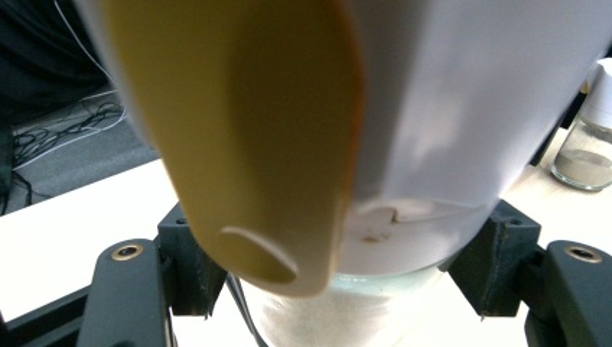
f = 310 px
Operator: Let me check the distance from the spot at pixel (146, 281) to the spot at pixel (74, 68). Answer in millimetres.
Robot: About 2237 millimetres.
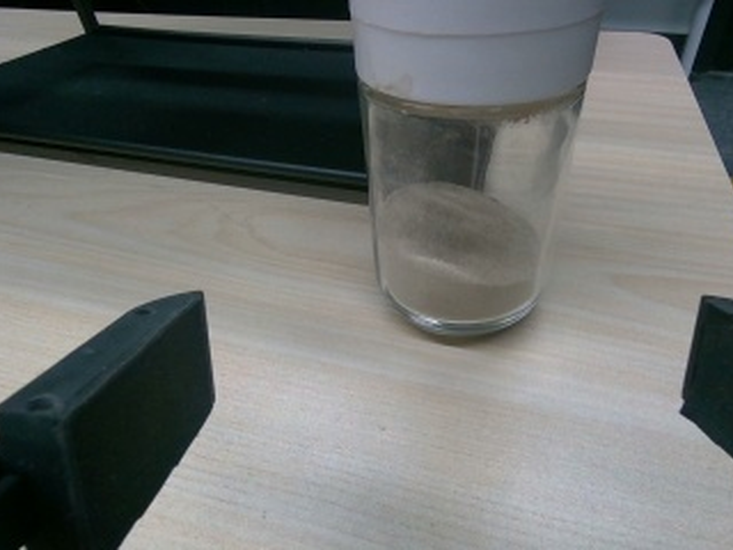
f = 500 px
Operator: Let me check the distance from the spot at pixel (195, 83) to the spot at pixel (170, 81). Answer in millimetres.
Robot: About 22 millimetres.
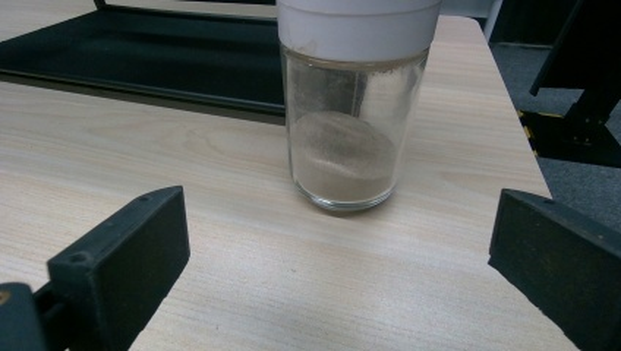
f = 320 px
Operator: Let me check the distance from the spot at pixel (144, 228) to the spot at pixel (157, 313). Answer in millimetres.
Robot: About 98 millimetres.
